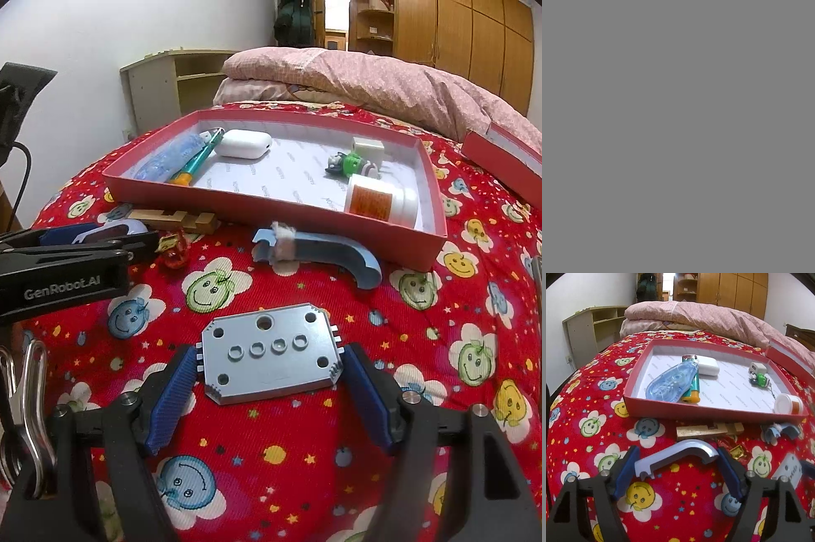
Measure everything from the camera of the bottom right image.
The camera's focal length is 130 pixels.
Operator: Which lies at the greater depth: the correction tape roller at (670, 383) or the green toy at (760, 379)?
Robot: The green toy.
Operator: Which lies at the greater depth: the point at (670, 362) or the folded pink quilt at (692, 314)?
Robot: The folded pink quilt at (692, 314).
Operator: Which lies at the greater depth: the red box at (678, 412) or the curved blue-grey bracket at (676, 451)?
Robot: The red box.
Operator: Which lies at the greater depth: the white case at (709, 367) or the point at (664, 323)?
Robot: The point at (664, 323).
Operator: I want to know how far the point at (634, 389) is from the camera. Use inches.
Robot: 5.9 in.
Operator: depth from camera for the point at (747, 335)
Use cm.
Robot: 59.7 cm.
